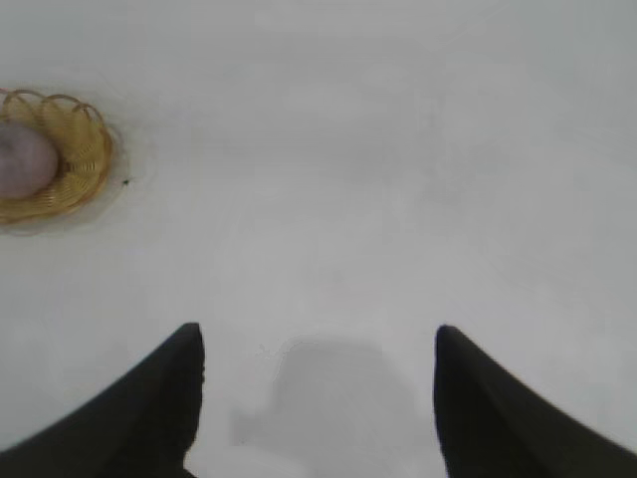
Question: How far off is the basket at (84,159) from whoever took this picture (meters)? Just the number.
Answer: 0.454

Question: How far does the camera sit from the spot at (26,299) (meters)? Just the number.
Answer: 0.434

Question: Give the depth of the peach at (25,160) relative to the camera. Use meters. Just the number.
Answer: 0.426

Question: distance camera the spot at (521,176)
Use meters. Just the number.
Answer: 0.465

